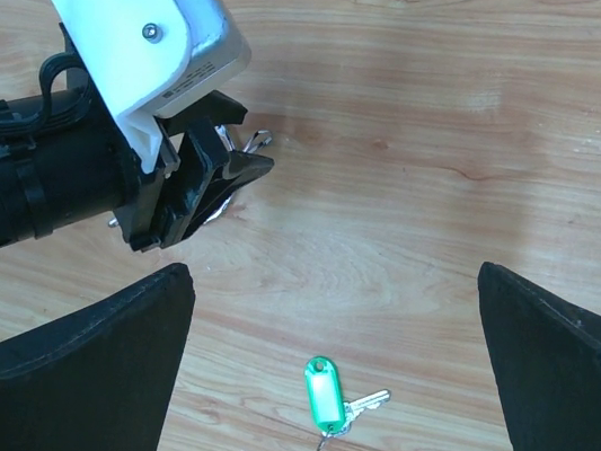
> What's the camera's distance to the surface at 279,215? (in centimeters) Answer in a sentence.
In this image, the depth of the surface at 279,215 is roughly 32.8 centimeters.
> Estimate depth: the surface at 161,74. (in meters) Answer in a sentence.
The z-distance from the camera to the surface at 161,74 is 0.149 meters.
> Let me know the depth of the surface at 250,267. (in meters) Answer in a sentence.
From the viewpoint of this photo, the surface at 250,267 is 0.336 meters away.
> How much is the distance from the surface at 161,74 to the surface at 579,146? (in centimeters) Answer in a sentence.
In the real scene, the surface at 161,74 and the surface at 579,146 are separated by 22.9 centimeters, point to point.
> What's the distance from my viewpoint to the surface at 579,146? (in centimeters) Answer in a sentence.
In camera coordinates, the surface at 579,146 has a depth of 26.1 centimeters.
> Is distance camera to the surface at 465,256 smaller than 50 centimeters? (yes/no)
Yes.
